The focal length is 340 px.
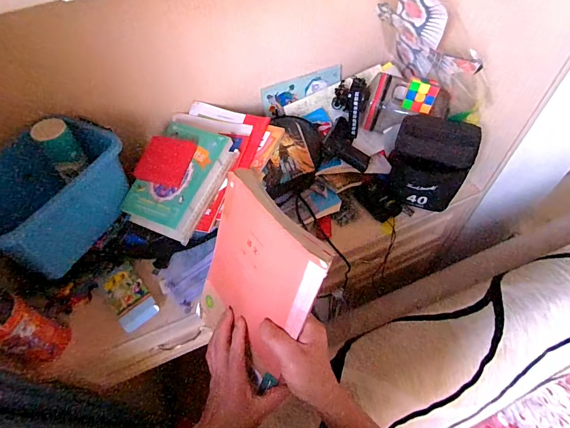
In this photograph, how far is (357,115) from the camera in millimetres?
760

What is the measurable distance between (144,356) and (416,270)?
70.3 centimetres

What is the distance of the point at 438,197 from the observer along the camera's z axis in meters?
0.693

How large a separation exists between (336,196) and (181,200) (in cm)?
31.1

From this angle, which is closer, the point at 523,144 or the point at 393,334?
the point at 393,334

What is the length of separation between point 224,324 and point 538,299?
0.520 m

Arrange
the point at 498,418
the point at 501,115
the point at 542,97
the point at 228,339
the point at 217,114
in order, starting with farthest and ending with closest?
the point at 498,418 > the point at 217,114 > the point at 501,115 > the point at 542,97 > the point at 228,339

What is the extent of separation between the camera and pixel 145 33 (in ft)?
2.145

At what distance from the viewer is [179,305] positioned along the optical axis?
65.1 cm

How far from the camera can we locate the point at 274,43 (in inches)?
29.36

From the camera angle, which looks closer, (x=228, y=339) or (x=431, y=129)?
(x=228, y=339)

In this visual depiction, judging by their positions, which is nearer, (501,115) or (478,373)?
(478,373)

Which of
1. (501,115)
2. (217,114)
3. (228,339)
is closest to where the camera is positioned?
(228,339)

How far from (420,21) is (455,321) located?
533mm

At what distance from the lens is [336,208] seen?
70.9 centimetres

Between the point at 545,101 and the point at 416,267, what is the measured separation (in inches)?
19.78

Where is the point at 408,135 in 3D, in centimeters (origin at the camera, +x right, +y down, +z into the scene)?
(25.0, -15.9, 69.4)

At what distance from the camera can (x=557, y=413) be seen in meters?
0.841

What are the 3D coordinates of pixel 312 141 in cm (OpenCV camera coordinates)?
(5.7, -15.3, 72.1)

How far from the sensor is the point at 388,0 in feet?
2.311

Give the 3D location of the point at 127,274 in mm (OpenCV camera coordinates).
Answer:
(-313, 120, 679)

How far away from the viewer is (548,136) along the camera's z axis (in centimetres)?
86.7

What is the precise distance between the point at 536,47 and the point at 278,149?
18.42 inches
